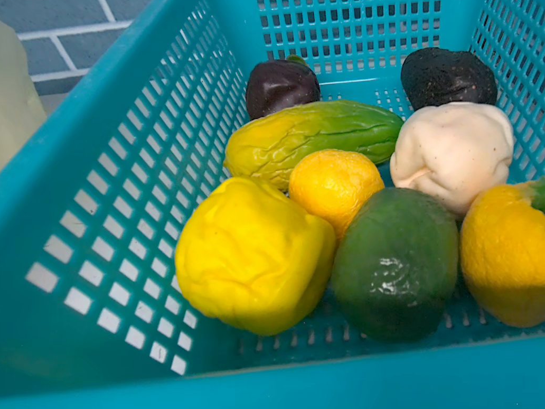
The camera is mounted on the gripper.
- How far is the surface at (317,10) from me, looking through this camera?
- 0.320 m
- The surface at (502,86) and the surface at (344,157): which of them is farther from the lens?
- The surface at (502,86)
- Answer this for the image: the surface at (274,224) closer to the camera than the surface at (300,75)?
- Yep
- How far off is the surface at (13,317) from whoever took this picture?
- 0.123 m
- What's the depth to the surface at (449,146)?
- 0.168 m
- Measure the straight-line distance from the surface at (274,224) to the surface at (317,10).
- 0.244 m
